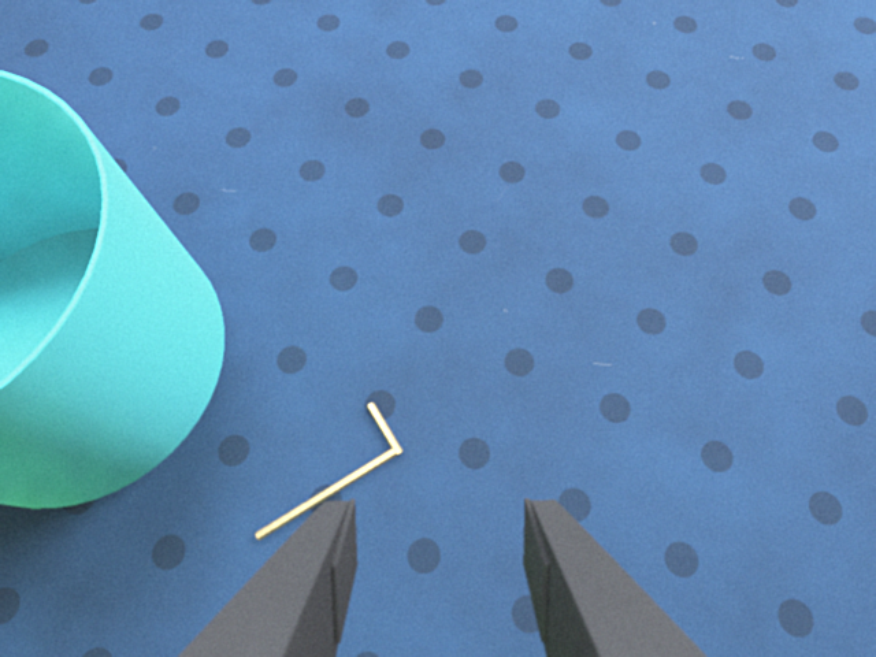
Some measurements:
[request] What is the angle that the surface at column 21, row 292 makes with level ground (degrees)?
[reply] 0
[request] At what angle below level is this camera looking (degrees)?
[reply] 68
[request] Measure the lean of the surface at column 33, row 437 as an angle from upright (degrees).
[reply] 0
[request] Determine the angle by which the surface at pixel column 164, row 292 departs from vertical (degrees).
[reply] 0
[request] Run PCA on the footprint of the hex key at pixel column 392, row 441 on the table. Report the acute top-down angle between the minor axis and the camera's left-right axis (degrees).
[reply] 59
